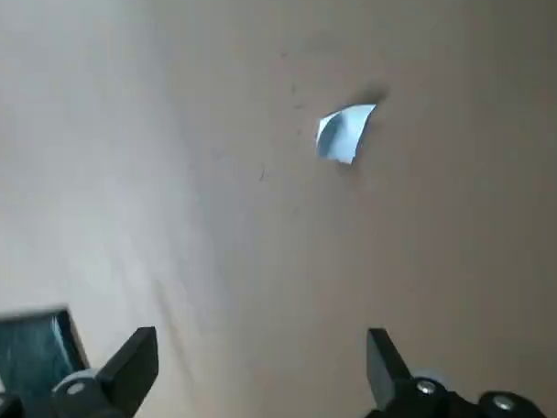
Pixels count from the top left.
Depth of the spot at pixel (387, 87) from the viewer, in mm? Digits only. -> 365
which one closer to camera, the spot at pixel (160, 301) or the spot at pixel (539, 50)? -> spot at pixel (539, 50)
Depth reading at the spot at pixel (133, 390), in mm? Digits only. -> 118
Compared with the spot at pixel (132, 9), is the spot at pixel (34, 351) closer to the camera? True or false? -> False.
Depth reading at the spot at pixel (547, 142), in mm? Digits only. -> 359
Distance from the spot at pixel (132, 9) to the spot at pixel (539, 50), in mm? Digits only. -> 416
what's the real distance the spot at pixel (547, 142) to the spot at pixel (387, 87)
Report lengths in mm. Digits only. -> 175
